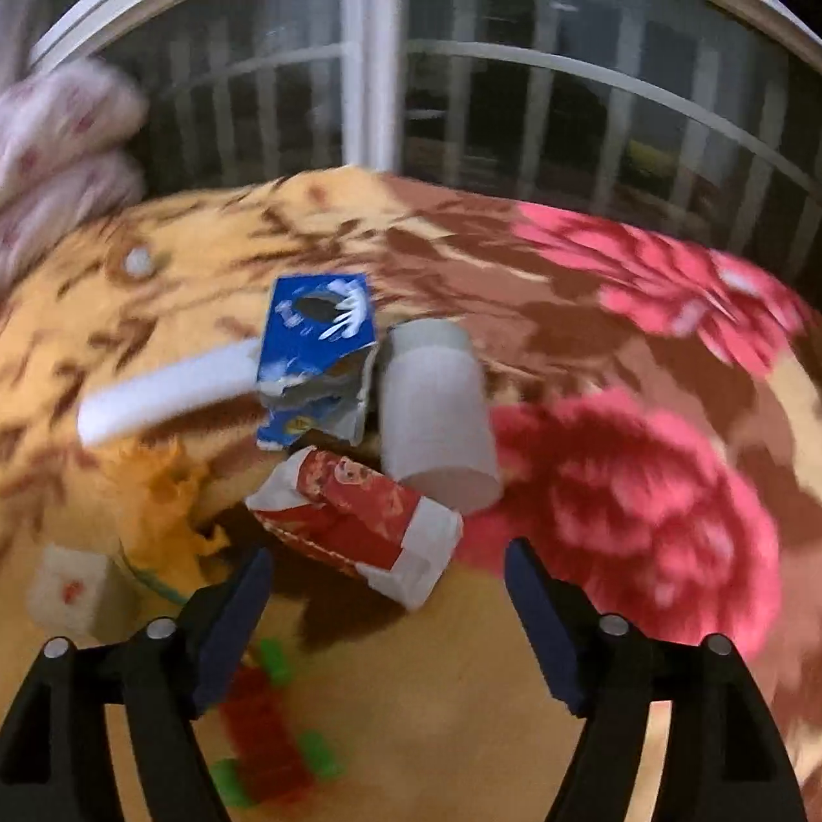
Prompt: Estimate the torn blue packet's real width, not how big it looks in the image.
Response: 4.6 cm.

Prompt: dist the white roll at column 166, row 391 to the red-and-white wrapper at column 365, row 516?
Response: 13.3 cm.

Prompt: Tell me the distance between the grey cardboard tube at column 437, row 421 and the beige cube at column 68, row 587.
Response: 15.9 cm.

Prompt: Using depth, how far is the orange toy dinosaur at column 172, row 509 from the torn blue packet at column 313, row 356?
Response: 8.2 cm.

